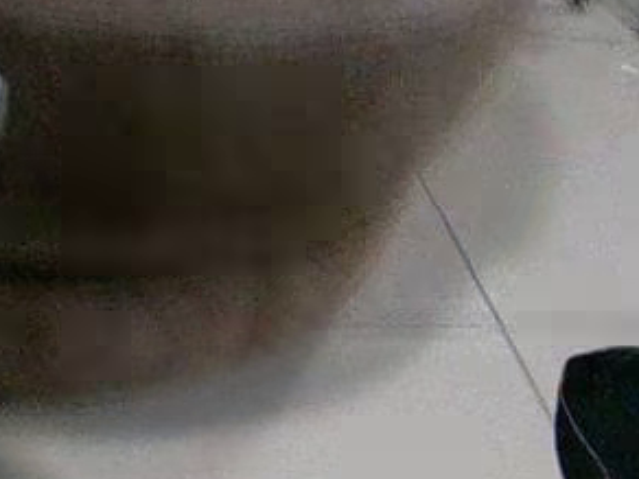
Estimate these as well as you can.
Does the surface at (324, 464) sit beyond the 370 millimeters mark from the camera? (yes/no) yes
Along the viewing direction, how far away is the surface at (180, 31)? about 407 millimeters
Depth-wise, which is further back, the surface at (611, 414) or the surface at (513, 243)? the surface at (513, 243)
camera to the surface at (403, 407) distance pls about 769 millimeters
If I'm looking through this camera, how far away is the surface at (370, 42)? about 468 millimeters
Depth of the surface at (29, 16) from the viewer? about 377 millimeters
